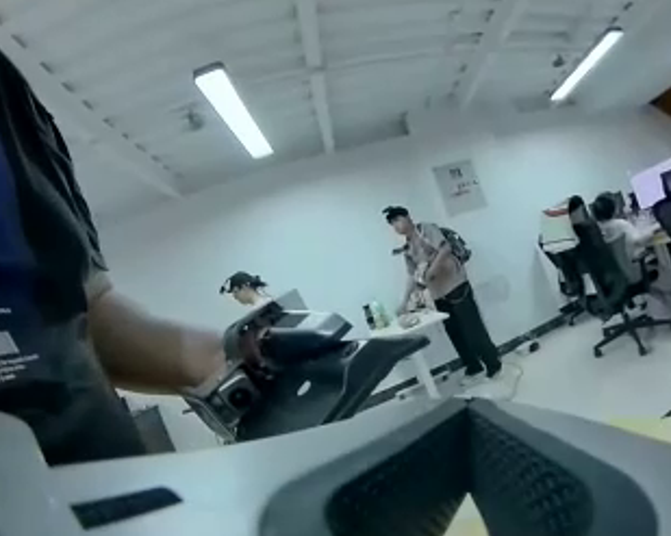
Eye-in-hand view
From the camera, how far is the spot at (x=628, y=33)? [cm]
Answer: The depth is 205.6 cm.
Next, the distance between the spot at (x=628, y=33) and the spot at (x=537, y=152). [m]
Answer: It's about 1.817 m.
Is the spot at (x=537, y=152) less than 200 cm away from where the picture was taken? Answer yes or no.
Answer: no
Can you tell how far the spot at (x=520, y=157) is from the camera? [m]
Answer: Approximately 3.314 m.
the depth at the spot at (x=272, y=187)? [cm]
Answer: The depth is 365.9 cm.
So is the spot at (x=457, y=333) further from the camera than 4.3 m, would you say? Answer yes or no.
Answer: no
